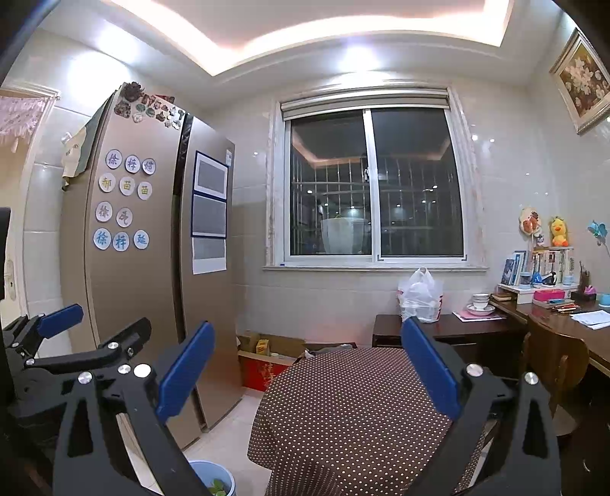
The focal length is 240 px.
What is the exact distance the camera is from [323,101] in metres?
1.662

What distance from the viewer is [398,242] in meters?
1.565

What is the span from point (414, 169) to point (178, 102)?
2.200 m

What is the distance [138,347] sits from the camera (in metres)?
0.113

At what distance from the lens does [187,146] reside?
97.9cm

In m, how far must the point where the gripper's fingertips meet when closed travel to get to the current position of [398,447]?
0.386

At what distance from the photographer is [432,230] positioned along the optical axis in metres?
1.484

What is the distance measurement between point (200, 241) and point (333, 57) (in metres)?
1.704

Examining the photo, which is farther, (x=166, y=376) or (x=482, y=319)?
(x=482, y=319)

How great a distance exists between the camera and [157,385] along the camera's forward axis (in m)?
0.063

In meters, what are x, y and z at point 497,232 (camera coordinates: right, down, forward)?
(1.310, -0.156, 1.217)

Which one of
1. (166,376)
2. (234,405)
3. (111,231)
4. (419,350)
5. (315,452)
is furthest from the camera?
(234,405)

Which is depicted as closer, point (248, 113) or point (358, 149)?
point (358, 149)

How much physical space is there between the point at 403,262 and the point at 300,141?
1.277 meters

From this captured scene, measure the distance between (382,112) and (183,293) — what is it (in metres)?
1.871

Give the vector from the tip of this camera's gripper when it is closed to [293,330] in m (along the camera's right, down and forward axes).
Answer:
(-0.101, 0.526, 1.570)

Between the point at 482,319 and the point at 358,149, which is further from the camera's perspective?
the point at 358,149

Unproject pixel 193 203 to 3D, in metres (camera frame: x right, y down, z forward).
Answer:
(-0.567, -0.260, 1.060)

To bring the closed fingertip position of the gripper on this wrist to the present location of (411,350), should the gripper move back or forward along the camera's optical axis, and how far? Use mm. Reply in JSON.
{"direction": "back", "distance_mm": 24}

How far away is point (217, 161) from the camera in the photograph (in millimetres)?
1231

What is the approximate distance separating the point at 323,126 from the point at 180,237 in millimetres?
1453

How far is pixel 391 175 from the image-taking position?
1.572m

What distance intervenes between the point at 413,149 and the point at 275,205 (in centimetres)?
115.0

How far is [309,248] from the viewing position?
1816 millimetres

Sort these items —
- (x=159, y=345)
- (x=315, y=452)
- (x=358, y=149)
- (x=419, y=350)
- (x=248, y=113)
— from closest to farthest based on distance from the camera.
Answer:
1. (x=419, y=350)
2. (x=315, y=452)
3. (x=159, y=345)
4. (x=358, y=149)
5. (x=248, y=113)

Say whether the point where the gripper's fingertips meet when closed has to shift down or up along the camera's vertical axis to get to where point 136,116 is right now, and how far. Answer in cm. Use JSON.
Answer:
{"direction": "up", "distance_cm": 61.6}

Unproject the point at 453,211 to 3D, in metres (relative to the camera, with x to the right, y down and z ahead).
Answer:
(1.047, -0.309, 1.426)
